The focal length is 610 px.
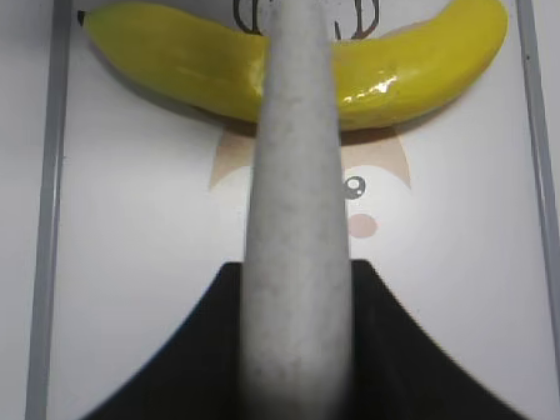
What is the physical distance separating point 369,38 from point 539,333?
15.1 cm

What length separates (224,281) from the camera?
0.108 m

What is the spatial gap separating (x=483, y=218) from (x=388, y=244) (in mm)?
45

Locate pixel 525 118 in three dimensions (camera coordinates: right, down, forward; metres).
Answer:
(0.114, -0.043, 0.279)

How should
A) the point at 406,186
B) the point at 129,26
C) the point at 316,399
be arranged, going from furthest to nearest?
the point at 406,186 → the point at 129,26 → the point at 316,399

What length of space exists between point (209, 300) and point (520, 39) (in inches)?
9.62

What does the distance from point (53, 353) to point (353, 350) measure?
0.637 ft

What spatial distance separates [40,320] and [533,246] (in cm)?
21.1

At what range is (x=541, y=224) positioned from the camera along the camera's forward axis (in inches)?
10.69

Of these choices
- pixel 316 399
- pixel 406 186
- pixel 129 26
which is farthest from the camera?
pixel 406 186

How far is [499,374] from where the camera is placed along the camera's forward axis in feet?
0.849

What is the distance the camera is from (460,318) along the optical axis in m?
0.262

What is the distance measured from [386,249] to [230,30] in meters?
0.115

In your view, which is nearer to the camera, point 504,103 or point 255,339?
point 255,339

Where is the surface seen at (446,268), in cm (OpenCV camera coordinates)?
(7.3, 2.5, 26.6)

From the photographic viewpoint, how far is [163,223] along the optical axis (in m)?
0.266

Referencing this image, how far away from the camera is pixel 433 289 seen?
0.264m

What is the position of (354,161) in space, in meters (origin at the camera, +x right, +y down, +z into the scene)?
(0.033, -0.022, 0.273)

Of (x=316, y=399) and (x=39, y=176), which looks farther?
(x=39, y=176)

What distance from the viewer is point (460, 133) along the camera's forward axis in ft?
0.908

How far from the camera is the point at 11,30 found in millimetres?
283

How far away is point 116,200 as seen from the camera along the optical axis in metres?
0.268

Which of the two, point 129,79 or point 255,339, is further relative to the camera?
point 129,79
